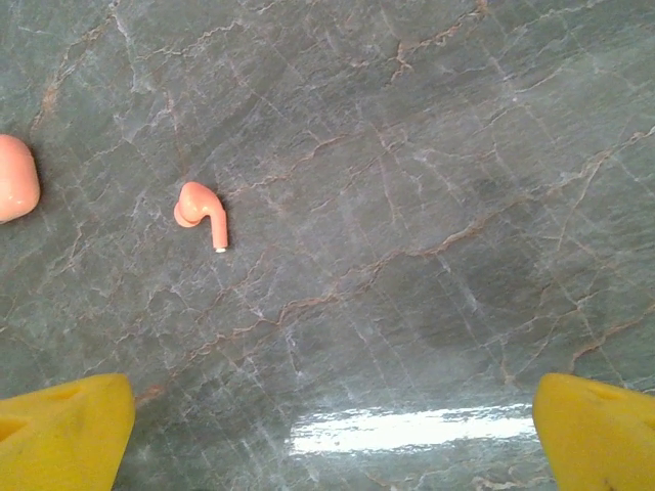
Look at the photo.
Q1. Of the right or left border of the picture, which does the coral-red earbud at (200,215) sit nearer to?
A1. Left.

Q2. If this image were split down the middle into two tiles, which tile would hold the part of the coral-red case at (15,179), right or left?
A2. Left.

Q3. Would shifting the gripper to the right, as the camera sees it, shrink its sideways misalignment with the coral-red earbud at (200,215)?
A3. No.

